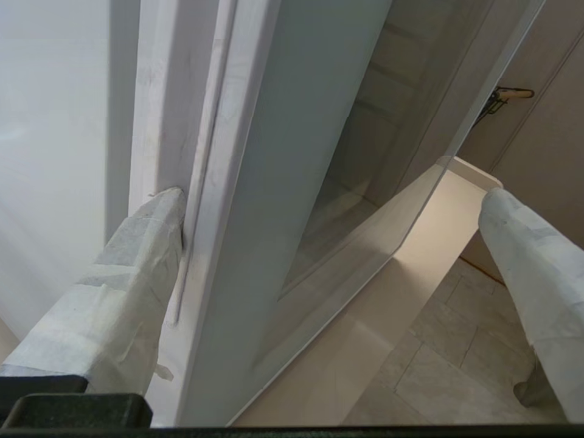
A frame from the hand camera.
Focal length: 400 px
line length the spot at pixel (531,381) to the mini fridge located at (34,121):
187.8 cm
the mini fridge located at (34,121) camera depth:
17.2 cm
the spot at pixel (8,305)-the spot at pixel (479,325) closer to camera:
the spot at pixel (8,305)
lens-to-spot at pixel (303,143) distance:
15.0 cm
